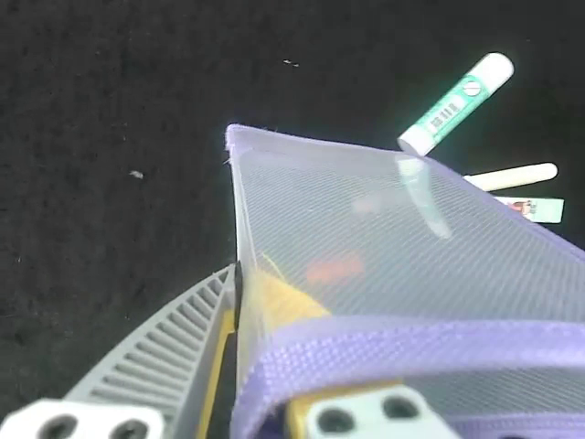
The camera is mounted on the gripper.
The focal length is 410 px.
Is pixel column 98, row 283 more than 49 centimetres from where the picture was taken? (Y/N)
N

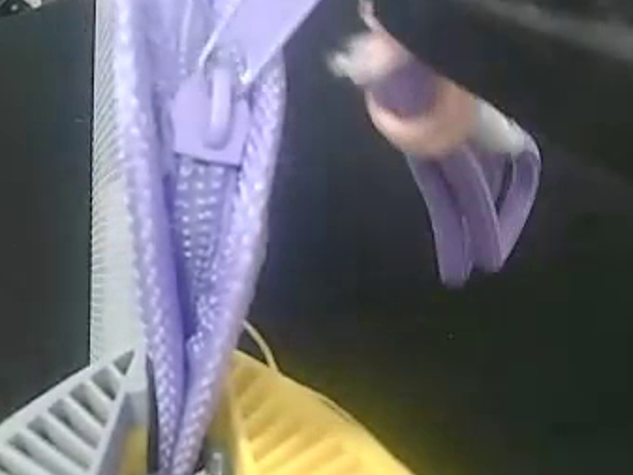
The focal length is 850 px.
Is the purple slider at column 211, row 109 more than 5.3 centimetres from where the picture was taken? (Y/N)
Y

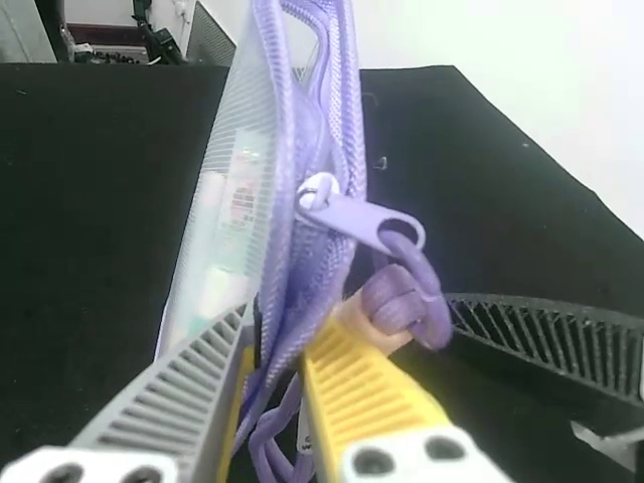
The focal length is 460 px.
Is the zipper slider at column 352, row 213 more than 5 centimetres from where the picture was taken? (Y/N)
Y

